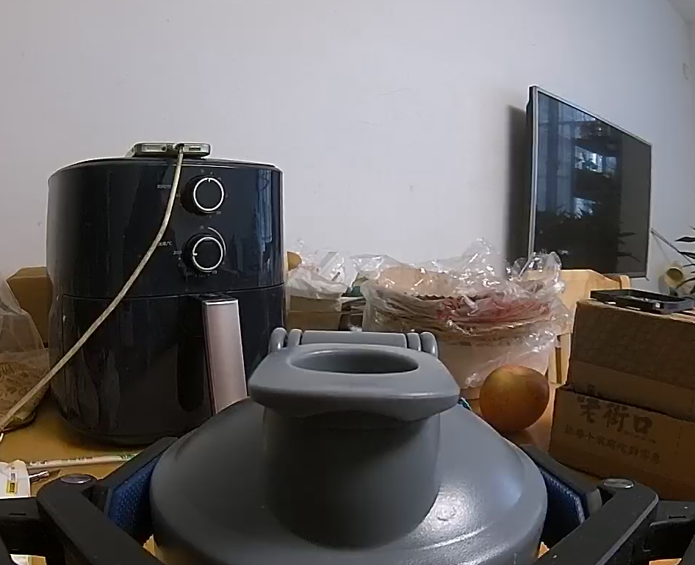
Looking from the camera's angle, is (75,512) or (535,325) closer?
(75,512)

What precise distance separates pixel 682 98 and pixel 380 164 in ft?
7.596

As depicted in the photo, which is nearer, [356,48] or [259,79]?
[259,79]

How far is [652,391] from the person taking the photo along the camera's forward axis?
0.432 m

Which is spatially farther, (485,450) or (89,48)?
(89,48)

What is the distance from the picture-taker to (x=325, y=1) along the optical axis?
108.6 centimetres

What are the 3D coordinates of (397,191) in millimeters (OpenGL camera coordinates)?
(118, 215, -1275)

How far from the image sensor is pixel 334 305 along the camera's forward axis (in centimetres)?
76.1

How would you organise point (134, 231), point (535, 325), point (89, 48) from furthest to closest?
point (89, 48) → point (535, 325) → point (134, 231)

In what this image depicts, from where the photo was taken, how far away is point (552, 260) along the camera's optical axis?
75.6cm

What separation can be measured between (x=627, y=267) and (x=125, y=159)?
1936 millimetres

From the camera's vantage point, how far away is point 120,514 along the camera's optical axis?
0.309 ft

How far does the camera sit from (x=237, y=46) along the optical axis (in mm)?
977

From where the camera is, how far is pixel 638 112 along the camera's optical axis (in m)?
2.103

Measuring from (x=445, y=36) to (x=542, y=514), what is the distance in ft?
4.670

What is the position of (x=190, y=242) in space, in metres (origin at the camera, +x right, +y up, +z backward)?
(-0.148, 0.039, -0.502)

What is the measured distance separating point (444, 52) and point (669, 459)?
3.888ft

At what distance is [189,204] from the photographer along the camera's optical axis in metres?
0.496

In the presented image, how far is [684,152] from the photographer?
2.526m

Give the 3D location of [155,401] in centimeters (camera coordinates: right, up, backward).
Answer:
(-18.8, -11.4, -50.2)

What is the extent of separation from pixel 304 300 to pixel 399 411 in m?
0.679

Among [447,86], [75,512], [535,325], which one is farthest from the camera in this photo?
[447,86]

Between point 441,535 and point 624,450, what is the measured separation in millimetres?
449
